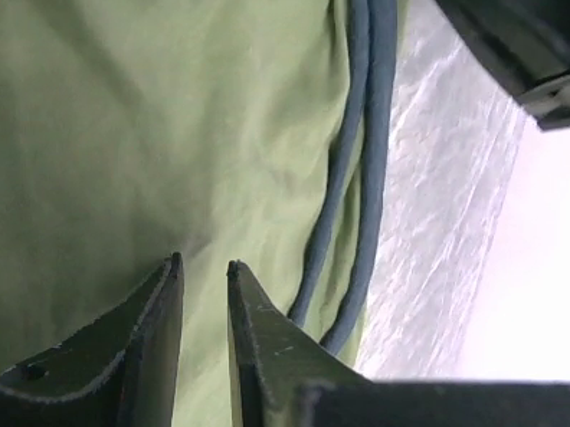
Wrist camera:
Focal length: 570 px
Input: the depth at pixel 336,95? Use a full sentence.
Output: The camera is separated from pixel 336,95 by 21.5 cm.
Input: depth from camera for pixel 61,26
Use a full sentence.
Output: Relative to the camera, pixel 61,26 sits at a depth of 10.7 cm.
Input: What's the distance to pixel 33,143 from the camera position? Use a full sentence.
Output: The scene depth at pixel 33,143 is 11.0 cm.
